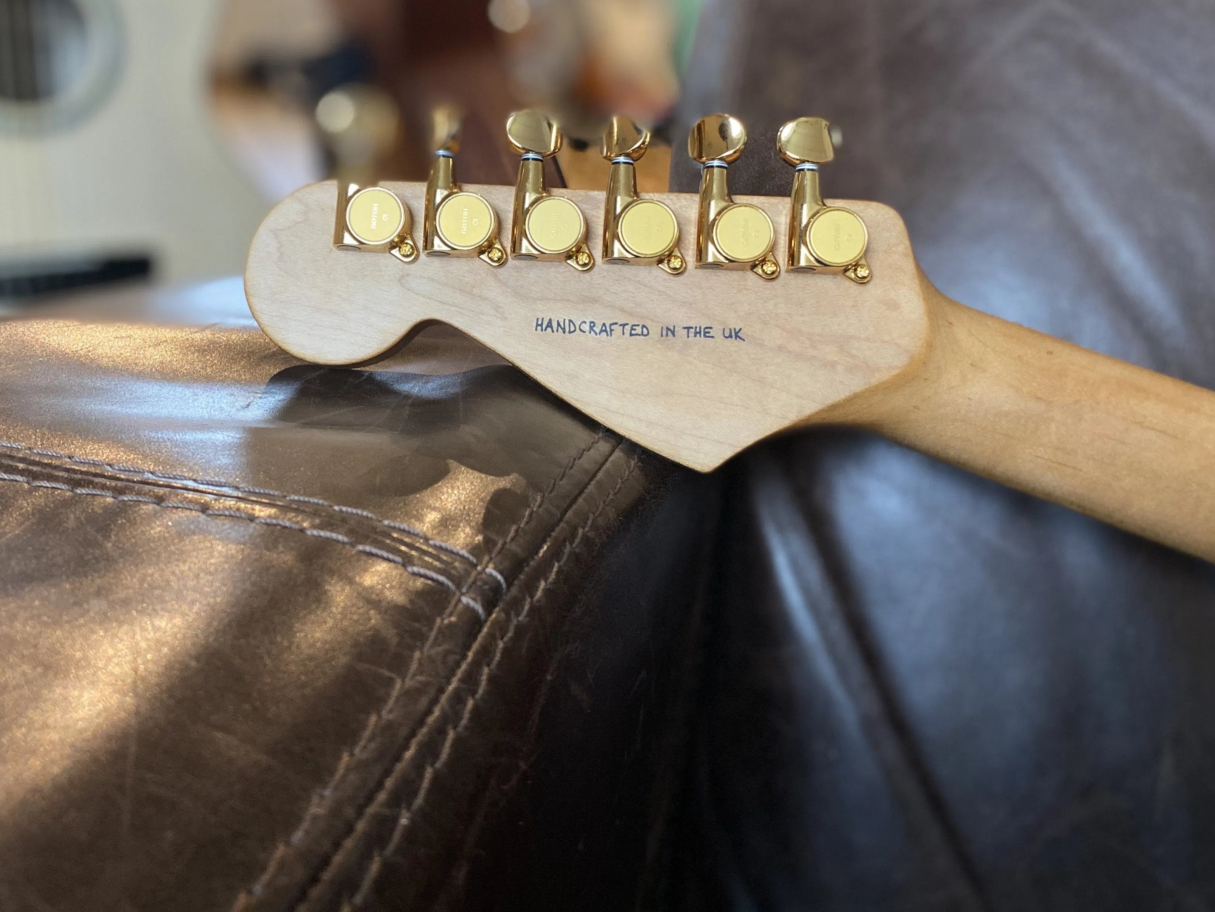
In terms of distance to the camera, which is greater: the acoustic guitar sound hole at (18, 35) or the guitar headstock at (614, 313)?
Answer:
The acoustic guitar sound hole.
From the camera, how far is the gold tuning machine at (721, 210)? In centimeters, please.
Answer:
35.5cm.
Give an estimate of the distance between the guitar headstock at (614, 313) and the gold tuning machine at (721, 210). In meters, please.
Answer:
0.037m.
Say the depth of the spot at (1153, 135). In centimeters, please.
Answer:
47.4cm.
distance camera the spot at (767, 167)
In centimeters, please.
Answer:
36.5cm.
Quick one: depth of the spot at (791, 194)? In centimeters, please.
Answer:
36.4cm.
